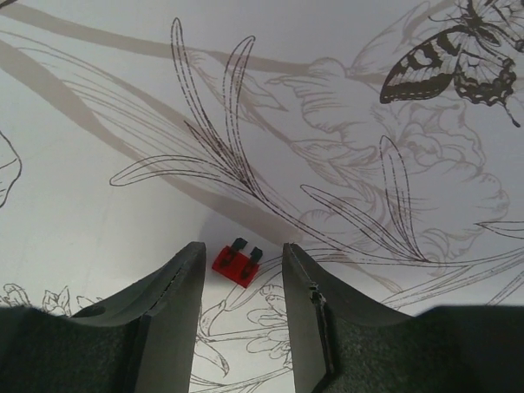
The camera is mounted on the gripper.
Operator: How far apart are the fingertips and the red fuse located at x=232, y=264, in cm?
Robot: 0.8 cm
